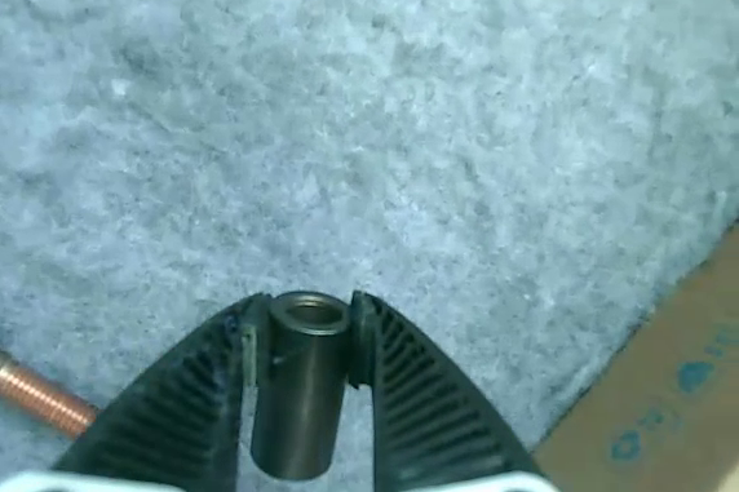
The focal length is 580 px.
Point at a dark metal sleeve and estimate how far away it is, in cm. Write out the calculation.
Pixel: (301, 389)
Edge pixels: (292, 479), (313, 293)
Apparent size = √((313 - 292)² + (479 - 293)²) = 187 px
True size ≈ 3.7 cm
Depth = focal length × true size / apparent size = 580 × 3.7 / 187 = 11.5 cm
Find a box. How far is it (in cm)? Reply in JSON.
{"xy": [675, 411], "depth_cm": 13.0}
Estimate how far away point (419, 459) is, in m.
0.083
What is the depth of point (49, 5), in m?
0.141
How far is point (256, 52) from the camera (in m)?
0.144
